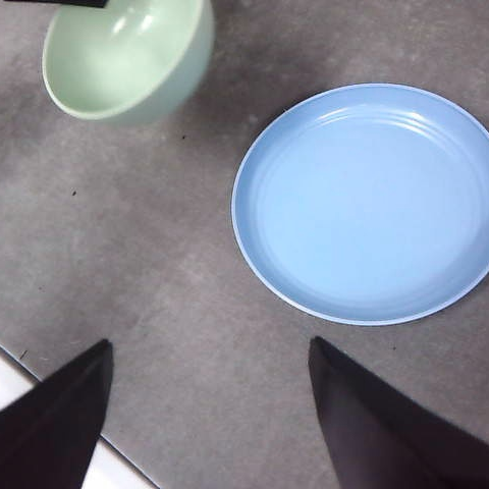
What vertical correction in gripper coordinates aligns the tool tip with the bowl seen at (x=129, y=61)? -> The gripper's vertical error to the bowl seen at (x=129, y=61), expressed in its own frame, is 7.4 cm up.
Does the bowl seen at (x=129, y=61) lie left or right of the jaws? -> I'd say left.
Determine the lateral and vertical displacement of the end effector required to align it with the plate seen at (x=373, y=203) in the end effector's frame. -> You'd move 13.0 cm to the right and 3.0 cm down.
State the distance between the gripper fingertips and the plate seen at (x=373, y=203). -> My estimate: 28.1 cm.
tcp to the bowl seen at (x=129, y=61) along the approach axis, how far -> 30.4 cm or so.
